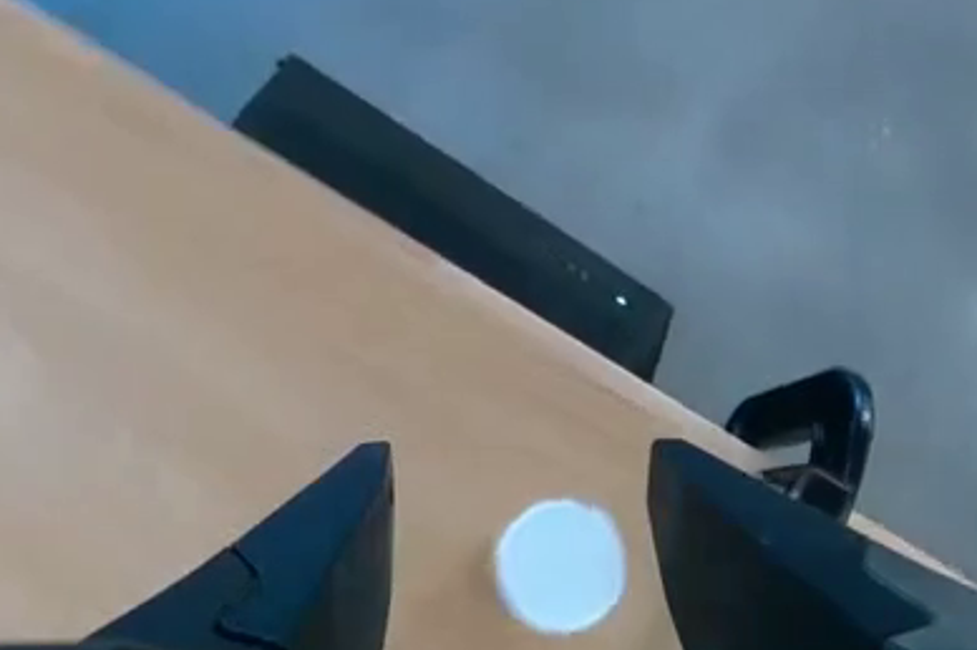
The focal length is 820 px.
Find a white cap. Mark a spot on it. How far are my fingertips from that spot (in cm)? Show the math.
Where the fingertips would meet: at (536, 473), depth ≈ 10.9 cm
White cap: at (560, 547), depth ≈ 16.9 cm
Ahead = object depth − fingertip depth = 16.9 − 10.9 = 6.0 cm
Right of the fingertips ≈ 1.1 cm
Down from the fingertips ≈ 2.6 cm
Total distance = √(ahead² + right² + down²) = √(6.0² + 1.1² + 2.6²) = 6.6 cm
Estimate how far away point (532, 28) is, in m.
1.387
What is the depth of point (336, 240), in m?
0.252
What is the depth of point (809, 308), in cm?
130.3
